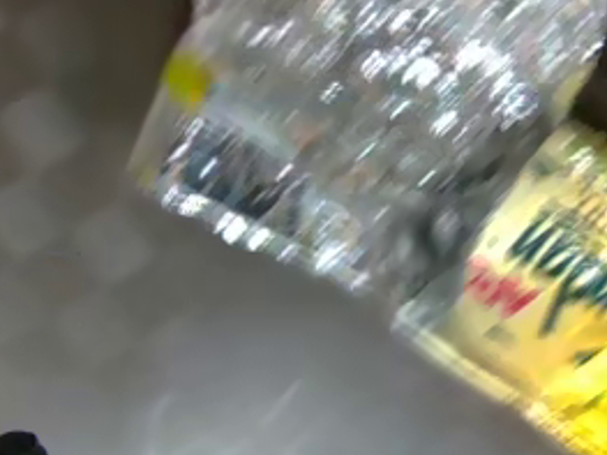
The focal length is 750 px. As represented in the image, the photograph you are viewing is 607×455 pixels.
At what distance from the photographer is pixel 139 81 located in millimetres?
148

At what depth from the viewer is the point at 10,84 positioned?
0.149m

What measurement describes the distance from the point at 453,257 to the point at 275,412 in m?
0.052

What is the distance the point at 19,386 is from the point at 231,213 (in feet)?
0.207

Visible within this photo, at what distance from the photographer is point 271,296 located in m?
0.156

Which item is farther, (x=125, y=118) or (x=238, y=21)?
(x=125, y=118)

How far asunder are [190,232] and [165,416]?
4.0 cm

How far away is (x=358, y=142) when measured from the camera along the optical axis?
0.415ft

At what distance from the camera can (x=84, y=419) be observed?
0.162 meters

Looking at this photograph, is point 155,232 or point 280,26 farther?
point 155,232

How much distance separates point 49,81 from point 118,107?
0.53 inches

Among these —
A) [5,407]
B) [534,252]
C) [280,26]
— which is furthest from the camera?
[5,407]

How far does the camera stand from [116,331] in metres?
0.159

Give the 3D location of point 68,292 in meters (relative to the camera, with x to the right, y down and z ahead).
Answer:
(-0.046, 0.013, 0.157)

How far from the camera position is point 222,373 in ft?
0.524

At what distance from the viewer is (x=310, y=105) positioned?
0.406 feet

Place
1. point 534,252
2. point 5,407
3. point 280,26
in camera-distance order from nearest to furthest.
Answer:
point 280,26 < point 534,252 < point 5,407

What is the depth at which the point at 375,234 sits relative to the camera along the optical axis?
0.135m

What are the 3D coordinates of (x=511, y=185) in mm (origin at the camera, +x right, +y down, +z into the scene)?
(39, -8, 137)

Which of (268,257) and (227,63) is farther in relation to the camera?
(268,257)

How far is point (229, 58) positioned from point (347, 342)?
0.215ft

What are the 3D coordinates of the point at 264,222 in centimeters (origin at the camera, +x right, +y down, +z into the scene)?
(-0.6, -0.1, 13.4)

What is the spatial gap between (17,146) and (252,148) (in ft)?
0.170
